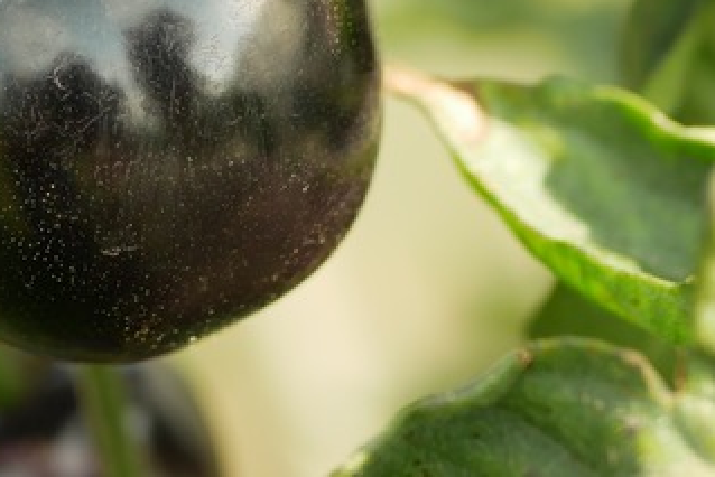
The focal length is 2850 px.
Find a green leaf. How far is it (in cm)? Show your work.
Location: (590, 184)
Edge pixels: (393, 72), (693, 251)
Span in the image = √((693 − 393)² + (251 − 72)²) = 349 px
Physical span ≈ 3.5 cm
Distance = focal length × physical span ÷ span in the image = 2850 × 3.5 ÷ 349 = 28.6 cm
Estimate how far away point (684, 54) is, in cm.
32.7
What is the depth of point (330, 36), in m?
0.27
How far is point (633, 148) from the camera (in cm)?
29.0
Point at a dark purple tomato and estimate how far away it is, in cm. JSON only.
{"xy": [119, 97], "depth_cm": 26.7}
